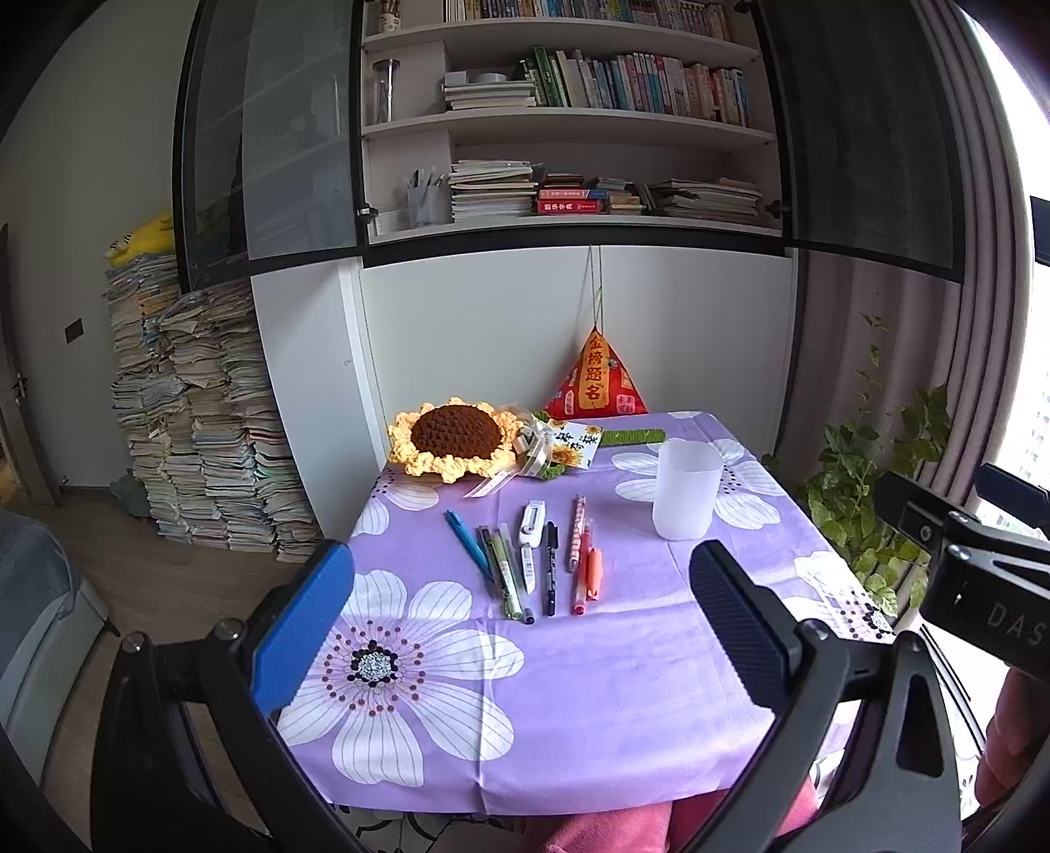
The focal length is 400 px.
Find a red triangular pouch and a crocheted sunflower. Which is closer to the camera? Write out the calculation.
Red triangular pouch: at (594, 384), depth ≈ 77.2 cm
Crocheted sunflower: at (453, 436), depth ≈ 55.0 cm
Compare the depths: 55.0 < 77.2
Closer: crocheted sunflower
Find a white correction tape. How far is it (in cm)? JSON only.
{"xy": [532, 523], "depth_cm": 45.6}
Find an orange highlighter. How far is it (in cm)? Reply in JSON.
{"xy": [594, 573], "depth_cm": 38.1}
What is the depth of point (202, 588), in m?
0.94
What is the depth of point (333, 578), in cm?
9.3
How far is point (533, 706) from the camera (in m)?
0.26
